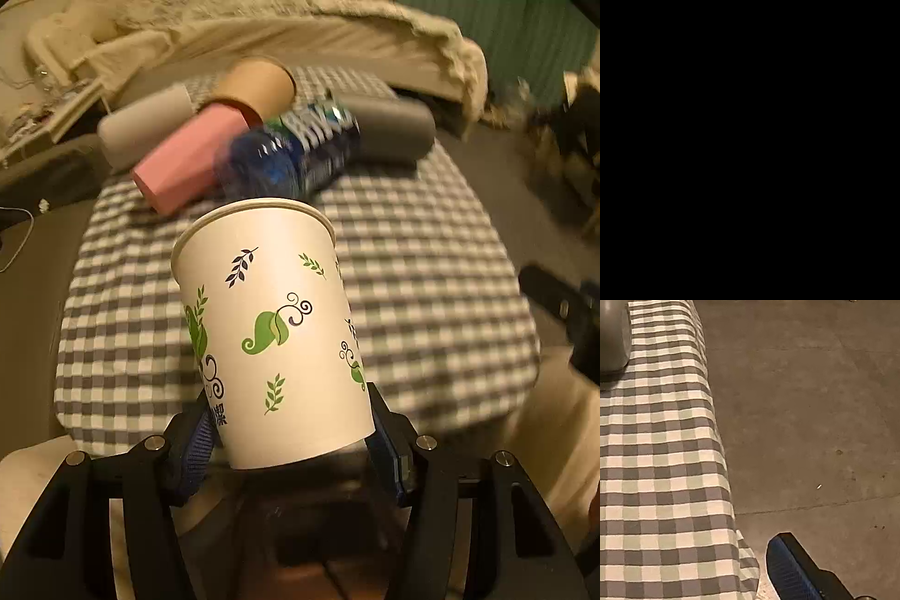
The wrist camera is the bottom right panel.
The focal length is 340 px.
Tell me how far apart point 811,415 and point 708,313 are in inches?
23.76

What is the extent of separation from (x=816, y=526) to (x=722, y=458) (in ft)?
1.998

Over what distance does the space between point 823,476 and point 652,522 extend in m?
0.721

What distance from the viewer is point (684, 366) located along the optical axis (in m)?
0.269

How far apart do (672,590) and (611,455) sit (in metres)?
0.099

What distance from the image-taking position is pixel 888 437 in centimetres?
97.1

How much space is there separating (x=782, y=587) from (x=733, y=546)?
8.7 cm

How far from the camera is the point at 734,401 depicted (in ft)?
3.203

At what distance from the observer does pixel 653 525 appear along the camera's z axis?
0.185m

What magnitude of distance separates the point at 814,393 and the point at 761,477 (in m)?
0.356

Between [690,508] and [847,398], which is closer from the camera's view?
[690,508]

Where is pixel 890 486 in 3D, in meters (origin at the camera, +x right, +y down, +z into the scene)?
(0.397, 0.098, 0.869)

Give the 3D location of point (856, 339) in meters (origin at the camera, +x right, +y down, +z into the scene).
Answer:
(0.453, -0.423, 1.263)

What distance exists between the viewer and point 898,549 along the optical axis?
2.516ft

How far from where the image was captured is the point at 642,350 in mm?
276

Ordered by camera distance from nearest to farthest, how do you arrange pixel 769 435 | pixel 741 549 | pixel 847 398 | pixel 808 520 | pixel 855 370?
pixel 741 549 → pixel 808 520 → pixel 769 435 → pixel 847 398 → pixel 855 370

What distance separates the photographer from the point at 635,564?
17.0 centimetres

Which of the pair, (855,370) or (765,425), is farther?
(855,370)

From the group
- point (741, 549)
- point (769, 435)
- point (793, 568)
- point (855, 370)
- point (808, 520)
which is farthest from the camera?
point (855, 370)

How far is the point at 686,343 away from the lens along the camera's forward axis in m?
0.288

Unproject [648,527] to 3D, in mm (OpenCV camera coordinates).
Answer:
(-57, 45, 184)

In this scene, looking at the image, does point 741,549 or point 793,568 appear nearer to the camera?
point 793,568

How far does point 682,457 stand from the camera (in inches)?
8.51
